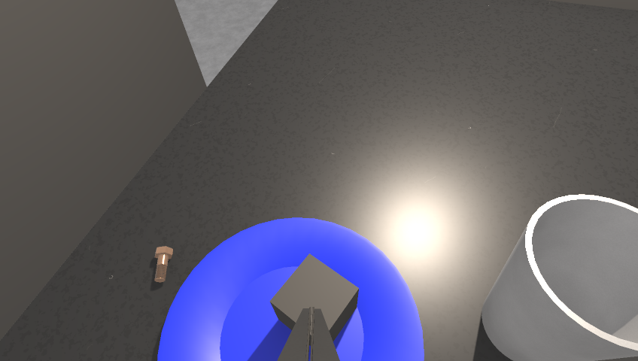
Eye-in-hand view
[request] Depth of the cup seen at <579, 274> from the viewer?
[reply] ~22.6 cm.
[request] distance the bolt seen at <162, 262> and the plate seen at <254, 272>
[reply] ~7.5 cm.
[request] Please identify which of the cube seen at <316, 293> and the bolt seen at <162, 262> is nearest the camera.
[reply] The cube.
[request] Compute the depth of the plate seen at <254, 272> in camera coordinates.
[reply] ~27.9 cm.
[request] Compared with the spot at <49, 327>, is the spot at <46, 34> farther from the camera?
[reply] Yes.
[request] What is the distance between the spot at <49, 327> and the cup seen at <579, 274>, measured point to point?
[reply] ~37.4 cm.
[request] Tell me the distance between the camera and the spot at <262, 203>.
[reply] ~32.5 cm.
